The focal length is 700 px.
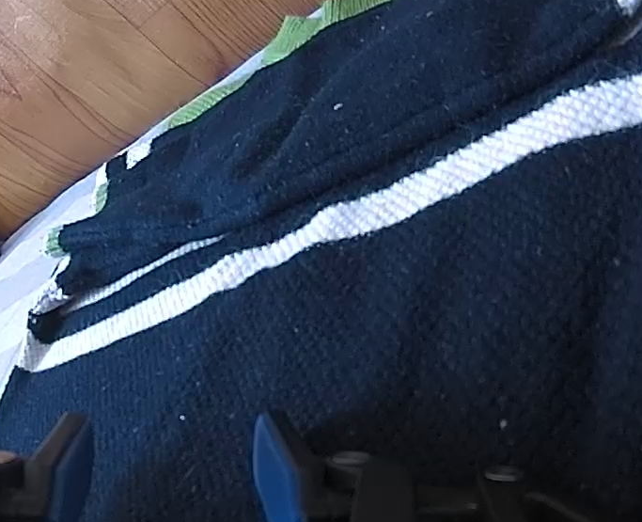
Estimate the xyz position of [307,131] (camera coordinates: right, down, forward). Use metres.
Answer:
(-0.004, -0.045, 0.241)

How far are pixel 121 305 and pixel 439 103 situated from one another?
0.164 meters

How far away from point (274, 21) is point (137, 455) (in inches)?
13.70

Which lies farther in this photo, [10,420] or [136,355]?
[10,420]

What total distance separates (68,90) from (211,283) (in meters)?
0.354

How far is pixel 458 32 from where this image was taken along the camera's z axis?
0.690ft

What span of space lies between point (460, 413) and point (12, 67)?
500mm

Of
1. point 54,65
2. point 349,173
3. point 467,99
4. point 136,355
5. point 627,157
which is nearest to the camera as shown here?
point 627,157

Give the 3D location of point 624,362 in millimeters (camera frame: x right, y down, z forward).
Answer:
(57, 18, 121)

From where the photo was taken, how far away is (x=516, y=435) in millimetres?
133

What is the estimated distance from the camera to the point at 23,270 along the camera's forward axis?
52.0 centimetres

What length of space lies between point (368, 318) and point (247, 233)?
3.37 inches

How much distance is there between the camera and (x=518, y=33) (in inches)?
7.62

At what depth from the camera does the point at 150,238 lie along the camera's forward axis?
0.966 ft

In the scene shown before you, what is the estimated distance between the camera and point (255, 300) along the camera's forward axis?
0.732ft

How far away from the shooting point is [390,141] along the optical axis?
215mm

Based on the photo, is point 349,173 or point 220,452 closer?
point 220,452

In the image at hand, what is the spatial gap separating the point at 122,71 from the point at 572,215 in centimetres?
43.6

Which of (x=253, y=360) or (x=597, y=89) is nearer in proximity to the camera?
(x=597, y=89)

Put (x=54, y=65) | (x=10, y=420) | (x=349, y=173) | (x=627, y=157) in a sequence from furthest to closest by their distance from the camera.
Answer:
(x=54, y=65) > (x=10, y=420) > (x=349, y=173) > (x=627, y=157)

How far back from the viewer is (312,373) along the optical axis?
0.183 metres

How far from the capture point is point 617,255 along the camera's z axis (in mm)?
139

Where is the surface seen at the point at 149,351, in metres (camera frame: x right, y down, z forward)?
(-0.063, 0.034, 0.254)
